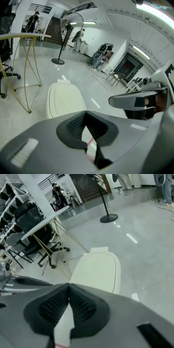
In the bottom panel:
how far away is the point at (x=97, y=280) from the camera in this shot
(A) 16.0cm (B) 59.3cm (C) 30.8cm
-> C
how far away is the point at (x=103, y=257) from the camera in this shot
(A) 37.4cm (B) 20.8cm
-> A
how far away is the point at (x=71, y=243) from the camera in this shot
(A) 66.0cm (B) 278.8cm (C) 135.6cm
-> C
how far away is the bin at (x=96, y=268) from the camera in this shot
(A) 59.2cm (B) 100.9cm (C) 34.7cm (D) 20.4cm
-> C
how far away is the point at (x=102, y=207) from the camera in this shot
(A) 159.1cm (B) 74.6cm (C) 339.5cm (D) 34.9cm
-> A
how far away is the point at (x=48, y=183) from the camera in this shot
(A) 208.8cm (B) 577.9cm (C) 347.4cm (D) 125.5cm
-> C
